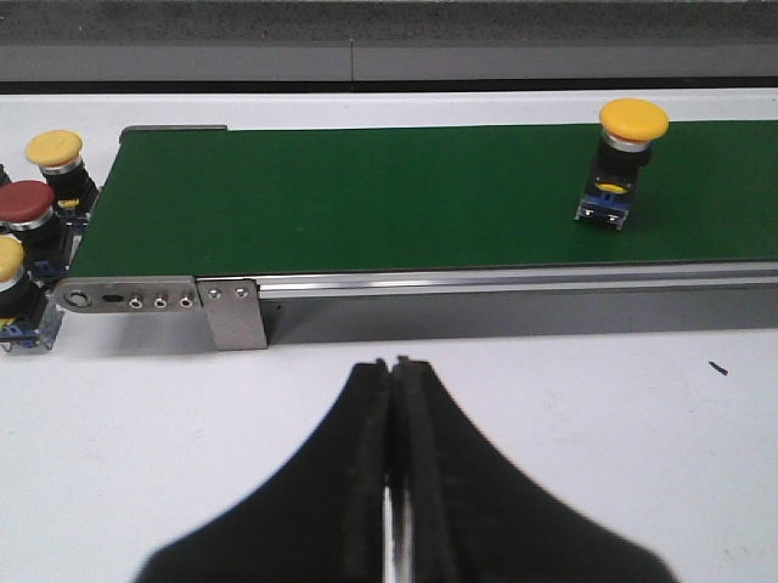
In this image, is the yellow cap near (633, 120) narrower than 0.8 in? Return JSON. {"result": false}
Depth of the yellow cap near (633, 120) from the viewer in inches? Return JSON. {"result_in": 13.6}
Along the viewing direction, how far away is the red button near (26, 199) in inches? Return JSON. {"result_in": 15.1}
i need the depth for the yellow button near (12, 252)
Measure in inches. Return JSON. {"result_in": 13.9}
